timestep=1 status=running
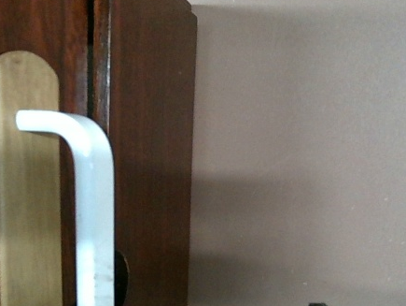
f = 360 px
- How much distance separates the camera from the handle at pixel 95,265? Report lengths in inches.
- about 5.0 in
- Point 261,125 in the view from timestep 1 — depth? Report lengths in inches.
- about 10.2 in
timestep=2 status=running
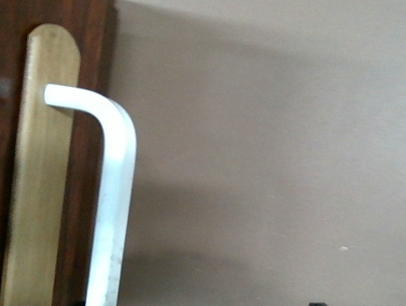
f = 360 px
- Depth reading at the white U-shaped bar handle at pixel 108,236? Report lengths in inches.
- about 5.0 in
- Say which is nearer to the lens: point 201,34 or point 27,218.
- point 27,218
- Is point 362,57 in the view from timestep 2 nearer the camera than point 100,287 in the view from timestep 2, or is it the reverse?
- point 100,287 in the view from timestep 2
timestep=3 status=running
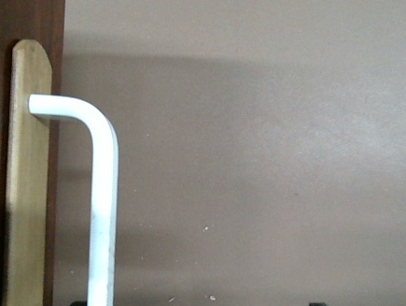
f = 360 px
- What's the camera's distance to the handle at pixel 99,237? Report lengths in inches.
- about 5.2 in
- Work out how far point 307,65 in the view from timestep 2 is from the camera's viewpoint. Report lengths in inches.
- about 10.3 in
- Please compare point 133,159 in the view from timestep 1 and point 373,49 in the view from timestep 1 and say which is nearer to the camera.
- point 133,159 in the view from timestep 1
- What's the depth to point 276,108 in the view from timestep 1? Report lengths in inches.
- about 10.0 in
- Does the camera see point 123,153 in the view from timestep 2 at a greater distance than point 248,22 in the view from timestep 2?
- no
